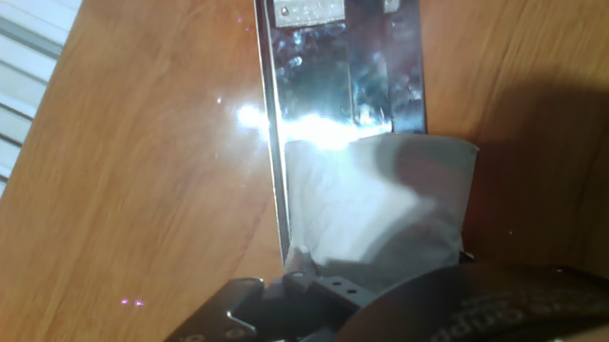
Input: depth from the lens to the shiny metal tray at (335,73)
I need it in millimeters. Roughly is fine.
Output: 277mm
